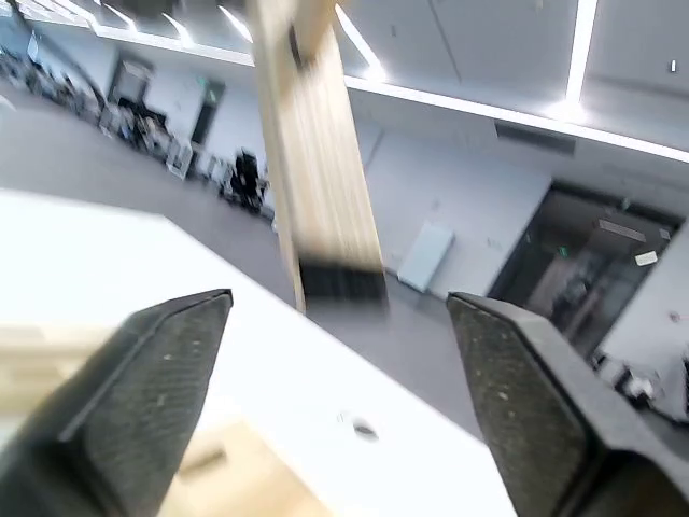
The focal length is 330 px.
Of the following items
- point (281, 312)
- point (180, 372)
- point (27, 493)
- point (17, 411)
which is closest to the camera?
point (27, 493)

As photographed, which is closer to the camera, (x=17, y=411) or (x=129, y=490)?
(x=129, y=490)

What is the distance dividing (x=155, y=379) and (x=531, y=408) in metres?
0.071

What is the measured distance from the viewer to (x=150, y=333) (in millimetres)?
62

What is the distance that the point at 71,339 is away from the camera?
0.269 m

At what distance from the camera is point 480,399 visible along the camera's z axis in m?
0.077

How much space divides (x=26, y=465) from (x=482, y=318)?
84 mm

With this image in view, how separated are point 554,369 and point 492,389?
1.8 centimetres

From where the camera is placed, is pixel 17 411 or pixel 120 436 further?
pixel 17 411

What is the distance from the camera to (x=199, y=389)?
78 mm

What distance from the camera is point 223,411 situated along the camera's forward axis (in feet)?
0.936

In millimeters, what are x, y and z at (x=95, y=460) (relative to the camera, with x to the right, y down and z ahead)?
(-37, 27, 48)

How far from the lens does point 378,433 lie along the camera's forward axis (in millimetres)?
357

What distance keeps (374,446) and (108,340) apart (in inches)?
12.80

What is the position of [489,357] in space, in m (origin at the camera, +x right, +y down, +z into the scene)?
(0.033, 0.018, 0.073)

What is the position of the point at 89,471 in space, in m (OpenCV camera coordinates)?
(-0.037, 0.029, 0.048)

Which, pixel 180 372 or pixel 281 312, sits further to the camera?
pixel 281 312

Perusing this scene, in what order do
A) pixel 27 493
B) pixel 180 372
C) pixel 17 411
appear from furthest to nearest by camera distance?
pixel 17 411
pixel 180 372
pixel 27 493

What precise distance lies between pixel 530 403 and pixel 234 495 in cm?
20.3

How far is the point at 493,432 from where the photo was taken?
7.2cm

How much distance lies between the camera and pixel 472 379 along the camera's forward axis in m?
0.081

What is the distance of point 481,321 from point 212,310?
0.218 feet

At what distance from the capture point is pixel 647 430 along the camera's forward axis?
0.048m
